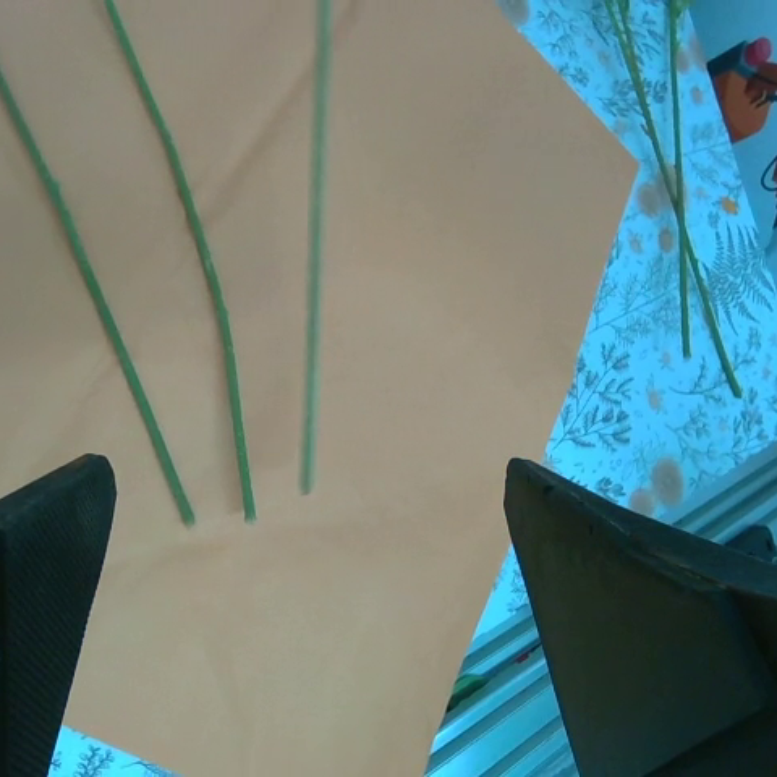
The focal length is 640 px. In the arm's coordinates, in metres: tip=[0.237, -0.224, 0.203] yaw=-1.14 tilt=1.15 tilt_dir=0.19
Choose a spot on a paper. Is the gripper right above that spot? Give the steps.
Paper: at (295, 643)
Spot straight below the gripper: (129, 501)
Offset right in the picture ≈ 0.095 m
Offset up in the picture ≈ -0.074 m
Picture right, in the arm's axes = (cos(yaw), sin(yaw)) = (cos(-1.14), sin(-1.14)) = (0.418, -0.909)
Picture up, in the arm's axes = (-sin(yaw), cos(yaw)) = (0.909, 0.418)
Move = offset right × picture right + offset up × picture up = 0.095 × (0.418, -0.909) + (-0.074) × (0.909, 0.418) = (-0.028, -0.117) m
Goal = tip + move = (0.237, -0.224) + (-0.028, -0.117) = (0.209, -0.341) m
Length of the move = √((-0.028)² + (-0.117)²) = 0.120 m
Lined up (within 0.02 m)? 0.120 ≥ 0.02, so no
